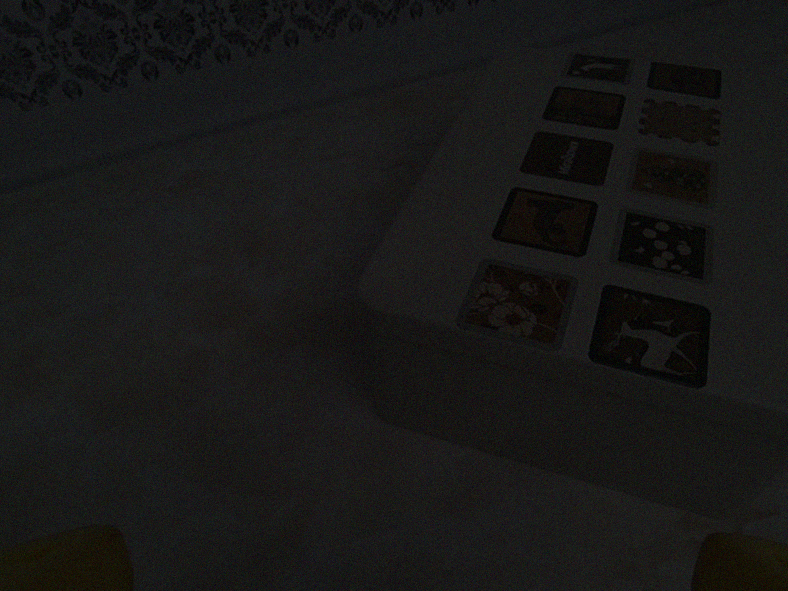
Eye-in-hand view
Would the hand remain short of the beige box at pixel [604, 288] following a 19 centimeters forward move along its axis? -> No
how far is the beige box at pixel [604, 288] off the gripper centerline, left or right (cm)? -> Right: 7.4 centimeters
